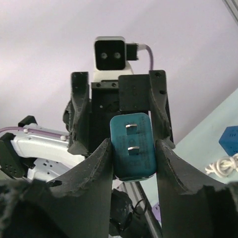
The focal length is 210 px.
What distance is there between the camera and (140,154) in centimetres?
12.8

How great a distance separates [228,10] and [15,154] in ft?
2.834

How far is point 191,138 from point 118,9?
520 millimetres

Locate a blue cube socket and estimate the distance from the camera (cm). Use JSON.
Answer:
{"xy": [237, 140], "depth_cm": 48.4}

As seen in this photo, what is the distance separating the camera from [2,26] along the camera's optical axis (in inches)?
28.04

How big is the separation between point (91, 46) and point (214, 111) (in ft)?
1.649

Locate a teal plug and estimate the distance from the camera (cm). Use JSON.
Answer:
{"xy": [132, 145], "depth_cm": 13.1}

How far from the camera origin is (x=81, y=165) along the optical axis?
101 millimetres

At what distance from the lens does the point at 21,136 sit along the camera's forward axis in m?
0.454

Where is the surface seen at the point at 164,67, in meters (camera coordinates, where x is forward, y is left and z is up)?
(0.794, -0.170, 0.195)

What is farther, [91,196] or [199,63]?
[199,63]

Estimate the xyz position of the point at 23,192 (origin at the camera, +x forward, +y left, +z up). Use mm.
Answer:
(41, 18, -14)

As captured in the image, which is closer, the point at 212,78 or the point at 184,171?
the point at 184,171

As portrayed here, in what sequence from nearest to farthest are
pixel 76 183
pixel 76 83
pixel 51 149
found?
pixel 76 183 < pixel 76 83 < pixel 51 149

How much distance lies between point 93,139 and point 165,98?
9.6cm

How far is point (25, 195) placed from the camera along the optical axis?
0.041 metres

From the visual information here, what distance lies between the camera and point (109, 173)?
12.6 centimetres

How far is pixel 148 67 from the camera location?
788 millimetres

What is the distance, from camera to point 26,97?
762 mm
